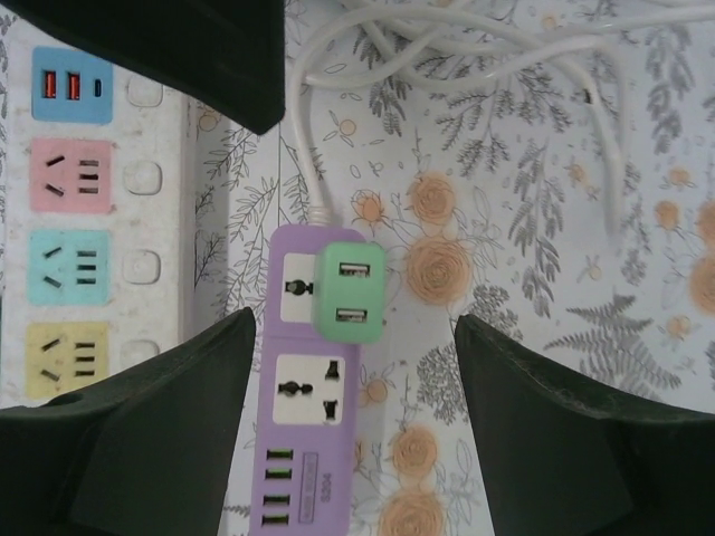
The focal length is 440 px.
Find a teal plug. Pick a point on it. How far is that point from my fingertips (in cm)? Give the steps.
Where the fingertips would meet: at (354, 322), depth ≈ 14.9 cm
Teal plug: at (349, 284), depth ≈ 17.3 cm
Ahead = object depth − fingertip depth = 17.3 − 14.9 = 2.4 cm
Right of the fingertips ≈ -0.2 cm
Down from the fingertips ≈ -1.2 cm
Total distance = √(ahead² + right² + down²) = √(2.4² + (-0.2)² + (-1.2)²) = 2.7 cm
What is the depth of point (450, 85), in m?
0.262
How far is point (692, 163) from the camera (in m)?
0.292
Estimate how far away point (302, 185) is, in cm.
24.8
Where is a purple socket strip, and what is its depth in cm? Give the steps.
Position in the image: (302, 494)
Opposite edges: (259, 379), (356, 385)
Span in the image = √((356 − 259)² + (385 − 379)²) = 97 px
True span ≈ 4.8 cm
Distance = focal length × true span ÷ span in the image = 440 × 4.8 ÷ 97 = 21.8 cm
